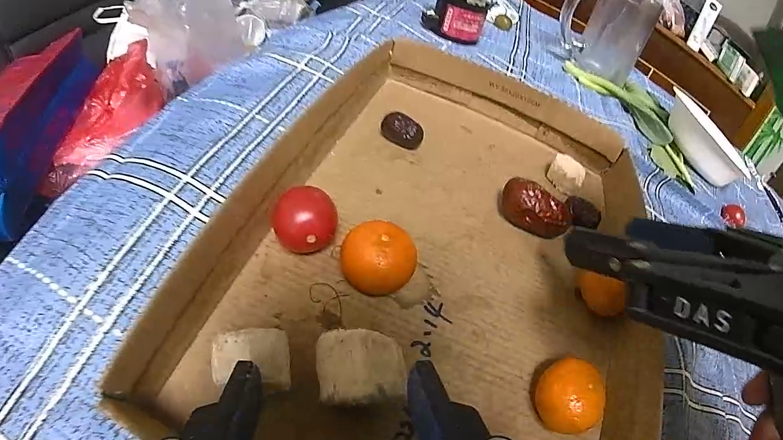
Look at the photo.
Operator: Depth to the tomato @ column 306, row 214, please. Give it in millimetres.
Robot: 172mm
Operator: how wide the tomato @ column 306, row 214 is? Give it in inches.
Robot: 1in
